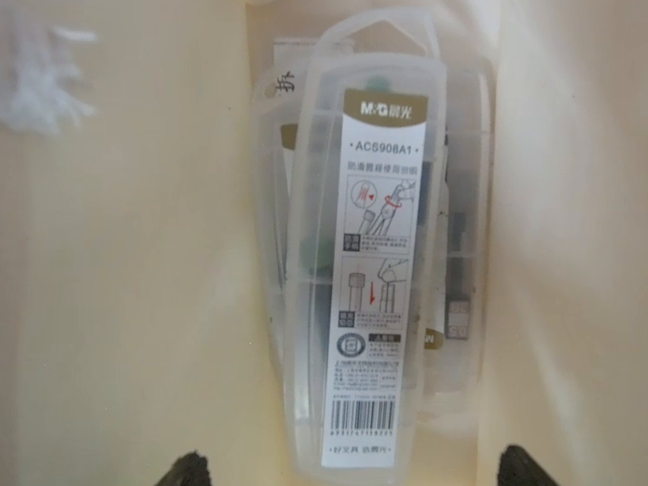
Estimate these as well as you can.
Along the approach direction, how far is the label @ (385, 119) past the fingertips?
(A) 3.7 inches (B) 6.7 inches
A
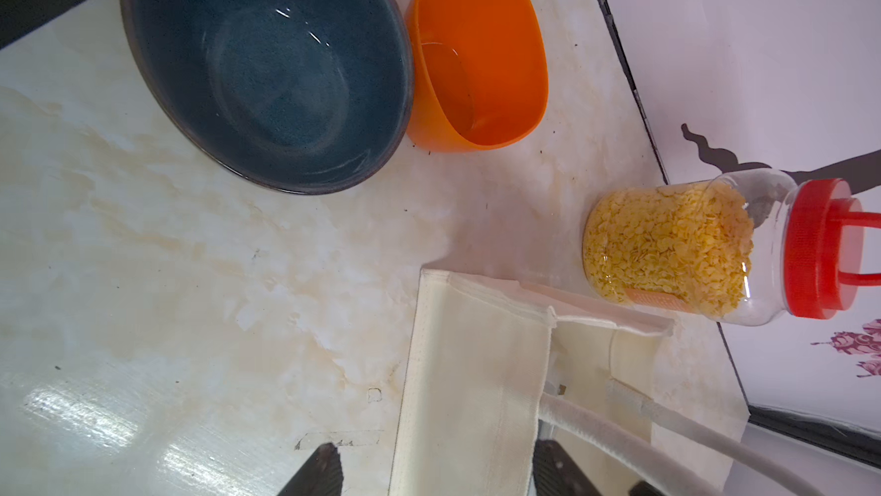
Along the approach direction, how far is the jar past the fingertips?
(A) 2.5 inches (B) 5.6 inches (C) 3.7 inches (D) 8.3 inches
D
